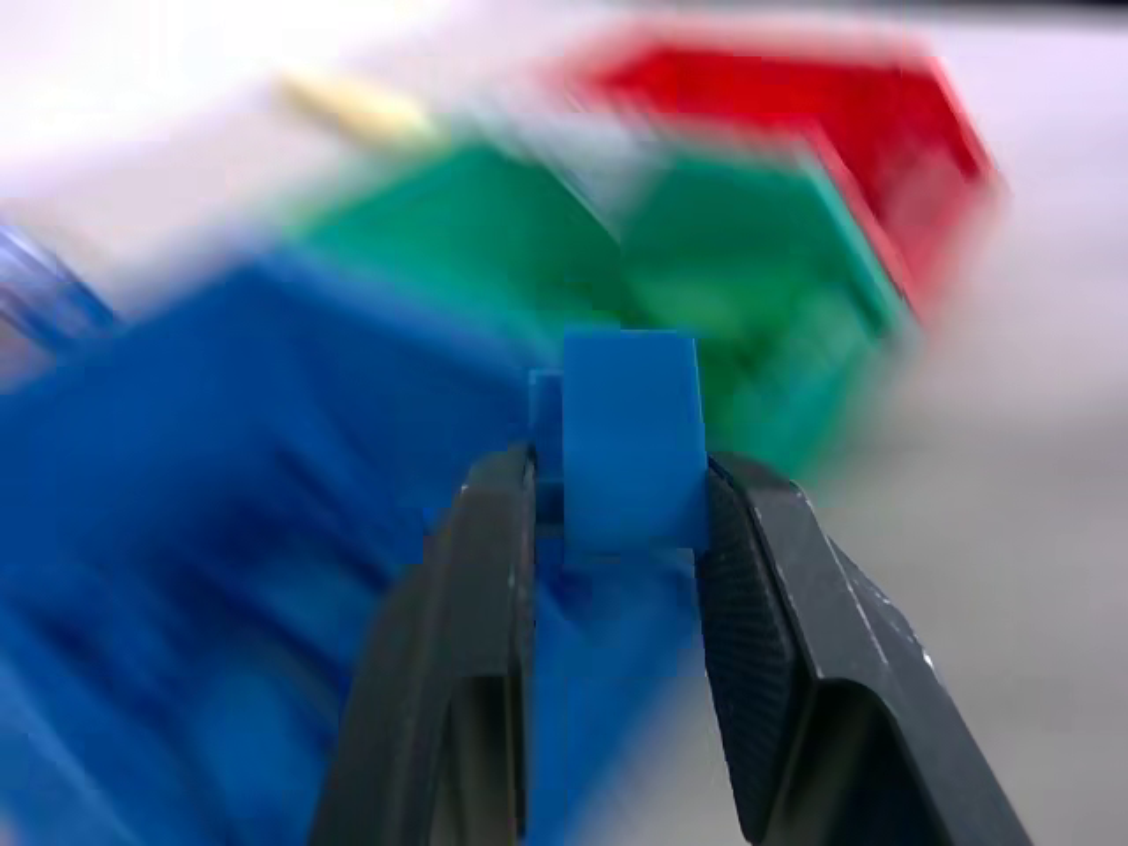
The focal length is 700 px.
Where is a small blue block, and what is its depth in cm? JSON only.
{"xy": [631, 406], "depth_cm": 8.8}
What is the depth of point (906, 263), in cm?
25.7
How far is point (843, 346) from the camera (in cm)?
22.5
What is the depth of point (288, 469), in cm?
22.4
